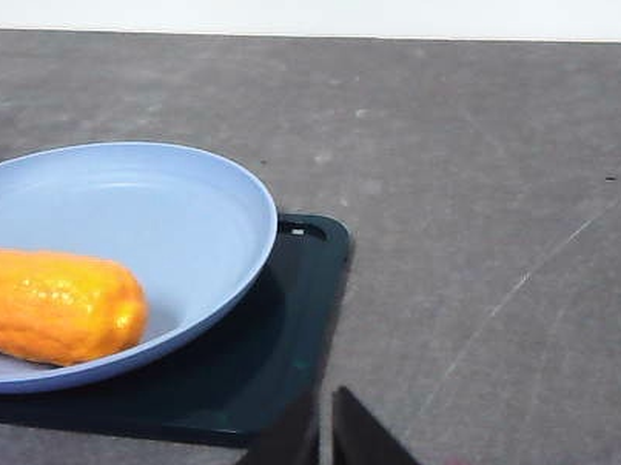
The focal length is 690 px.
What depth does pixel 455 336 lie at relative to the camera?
32.0cm

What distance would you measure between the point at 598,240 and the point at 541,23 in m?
0.367

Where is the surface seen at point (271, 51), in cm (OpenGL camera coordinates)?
(-3.8, 17.9, -69.0)

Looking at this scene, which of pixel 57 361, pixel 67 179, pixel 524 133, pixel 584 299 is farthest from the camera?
pixel 524 133

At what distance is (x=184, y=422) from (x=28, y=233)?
173 millimetres

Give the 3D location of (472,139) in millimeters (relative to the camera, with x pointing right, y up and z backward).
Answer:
(117, 67, -500)

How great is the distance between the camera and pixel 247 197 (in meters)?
0.377

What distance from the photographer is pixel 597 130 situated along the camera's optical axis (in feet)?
1.659

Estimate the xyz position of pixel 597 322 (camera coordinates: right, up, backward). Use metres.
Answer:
(0.134, -0.042, -0.324)

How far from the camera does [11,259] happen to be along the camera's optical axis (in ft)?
0.979

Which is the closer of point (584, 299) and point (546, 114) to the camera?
point (584, 299)

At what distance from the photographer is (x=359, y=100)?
573mm

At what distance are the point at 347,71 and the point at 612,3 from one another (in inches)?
10.31

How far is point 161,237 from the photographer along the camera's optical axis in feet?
1.248

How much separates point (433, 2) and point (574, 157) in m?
0.283

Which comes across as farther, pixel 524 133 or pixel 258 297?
pixel 524 133

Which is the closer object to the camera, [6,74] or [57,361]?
[57,361]

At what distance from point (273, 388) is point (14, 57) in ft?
1.793

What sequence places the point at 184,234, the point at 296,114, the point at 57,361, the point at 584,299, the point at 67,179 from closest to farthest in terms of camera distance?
the point at 57,361, the point at 584,299, the point at 184,234, the point at 67,179, the point at 296,114

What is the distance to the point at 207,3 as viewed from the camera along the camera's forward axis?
28.57 inches

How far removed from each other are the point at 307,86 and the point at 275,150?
130 millimetres

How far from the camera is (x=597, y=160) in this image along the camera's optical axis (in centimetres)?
46.4

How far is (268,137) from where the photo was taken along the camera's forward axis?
0.516 meters
